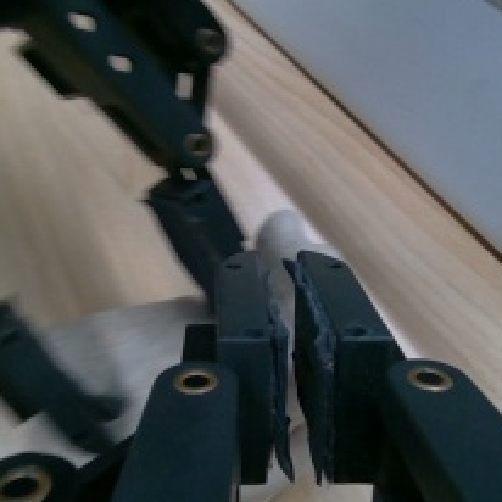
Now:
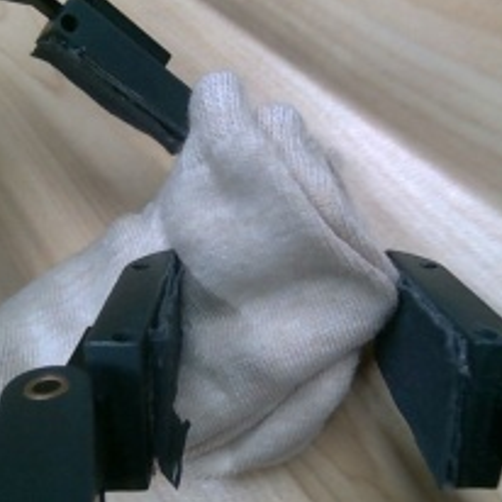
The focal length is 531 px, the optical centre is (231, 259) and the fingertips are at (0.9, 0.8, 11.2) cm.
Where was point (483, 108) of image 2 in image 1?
[448, 311]
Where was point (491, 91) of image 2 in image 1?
[455, 301]
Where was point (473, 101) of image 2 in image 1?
[443, 304]
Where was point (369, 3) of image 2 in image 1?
[382, 210]
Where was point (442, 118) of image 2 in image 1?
[419, 308]
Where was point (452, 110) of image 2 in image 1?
[427, 305]
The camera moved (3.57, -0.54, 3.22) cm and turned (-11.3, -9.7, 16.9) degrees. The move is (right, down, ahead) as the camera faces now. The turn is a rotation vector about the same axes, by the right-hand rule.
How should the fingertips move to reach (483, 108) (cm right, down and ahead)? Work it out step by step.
Same point in image 1: (448, 311)
Lens distortion: small
Corrected for the turn = (448, 311) rotated by (11.3, 9.7, -16.9) degrees = (555, 121)
Disparity in x = 555 - 483 = 72 px
Pixels from centre = 555 - 231 = 324 px
Depth = (focal length × move right - pixels from centre × move ahead) / disparity = (531 × 3.57 - 324 × 3.22) / 72 = (1895.67 - 1043.28) / 72 = 852.39 / 72 = 11.8 cm
Right of the camera = (x - centre x) × depth / focal length = (483 - 231) × 11.8 / 531 = 5.6 cm
Down from the camera = (y - centre y) × depth / focal length = (108 - 259) × 11.8 / 531 = -3.4 cm
From the fingertips = (right, down, depth) - fingertips = (5.6, -3.4, 11.8) - (0.9, 0.8, 11.2) = (4.7, -4.2, 0.6) cm
Between the fingers? no
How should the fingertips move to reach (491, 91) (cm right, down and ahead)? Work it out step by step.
Same point in image 1: (455, 301)
Lens distortion: small
Corrected for the turn = (455, 301) rotated by (11.3, 9.7, -16.9) degrees = (561, 107)
Disparity in x = 561 - 491 = 70 px
Pixels from centre = 561 - 231 = 330 px
Depth = (focal length × move right - pixels from centre × move ahead) / disparity = (531 × 3.57 - 330 × 3.22) / 70 = (1895.67 - 1062.6) / 70 = 833.07 / 70 = 11.9 cm
Right of the camera = (x - centre x) × depth / focal length = (491 - 231) × 11.9 / 531 = 5.8 cm
Down from the camera = (y - centre y) × depth / focal length = (91 - 259) × 11.9 / 531 = -3.8 cm
From the fingertips = (right, down, depth) - fingertips = (5.8, -3.8, 11.9) - (0.9, 0.8, 11.2) = (4.9, -4.6, 0.7) cm
Between the fingers? no
